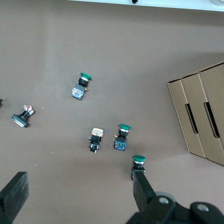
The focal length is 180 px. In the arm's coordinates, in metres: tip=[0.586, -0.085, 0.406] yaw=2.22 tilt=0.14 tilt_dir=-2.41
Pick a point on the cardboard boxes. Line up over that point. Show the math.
Cardboard boxes: pixel (215, 116)
Where the gripper would land: (89, 134)
Offset right in the image ≈ 0.291 m
Offset up in the image ≈ 0.052 m
Image right, in the arm's axes = (cos(yaw), sin(yaw)) = (cos(2.22), sin(2.22)) = (-0.605, 0.797)
Image up, in the arm's axes = (-sin(yaw), cos(yaw)) = (-0.797, -0.605)
Move = offset right · image right + offset up · image up = 0.291 · (-0.605, 0.797) + 0.052 · (-0.797, -0.605) = (-0.217, 0.200) m
New position = tip + move = (0.586, -0.085) + (-0.217, 0.200) = (0.369, 0.115) m
Distance to move = √((-0.217)² + 0.200²) = 0.295 m
Lined up to begin with (within 0.02 m)? 0.295 ≥ 0.02, so no
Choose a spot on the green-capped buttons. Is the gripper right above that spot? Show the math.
Green-capped buttons: pixel (123, 137)
Where the gripper would land: (89, 134)
Offset right in the image ≈ 0.103 m
Offset up in the image ≈ -0.008 m
Image right, in the arm's axes = (cos(yaw), sin(yaw)) = (cos(2.22), sin(2.22)) = (-0.605, 0.797)
Image up, in the arm's axes = (-sin(yaw), cos(yaw)) = (-0.797, -0.605)
Move = offset right · image right + offset up · image up = 0.103 · (-0.605, 0.797) + (-0.008) · (-0.797, -0.605) = (-0.056, 0.087) m
New position = tip + move = (0.586, -0.085) + (-0.056, 0.087) = (0.530, 0.002) m
Distance to move = √((-0.056)² + 0.087²) = 0.103 m
Lined up (within 0.02 m)? 0.103 ≥ 0.02, so no
